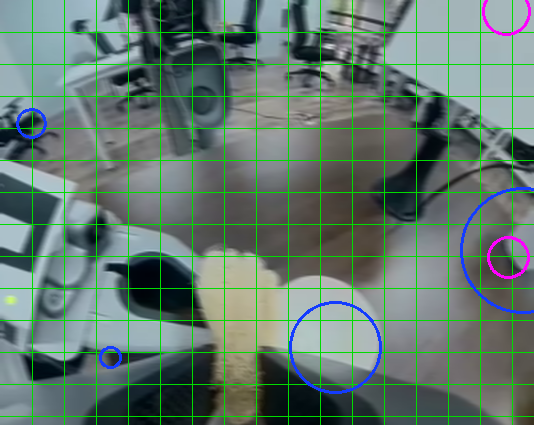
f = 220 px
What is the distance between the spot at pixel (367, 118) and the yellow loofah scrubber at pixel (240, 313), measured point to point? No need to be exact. Approximately 609 mm
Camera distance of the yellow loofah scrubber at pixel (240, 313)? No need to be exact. Approximately 105 mm
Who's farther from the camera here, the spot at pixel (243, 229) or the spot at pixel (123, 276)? The spot at pixel (243, 229)
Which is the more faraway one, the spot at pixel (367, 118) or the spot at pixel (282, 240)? The spot at pixel (367, 118)
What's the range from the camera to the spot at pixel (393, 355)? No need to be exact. Approximately 192 mm
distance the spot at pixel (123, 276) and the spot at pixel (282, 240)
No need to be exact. Approximately 199 mm
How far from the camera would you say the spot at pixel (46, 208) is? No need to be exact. Approximately 83 mm
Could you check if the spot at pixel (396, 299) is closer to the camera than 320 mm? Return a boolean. True
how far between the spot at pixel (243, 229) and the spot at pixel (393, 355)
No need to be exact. Approximately 238 mm
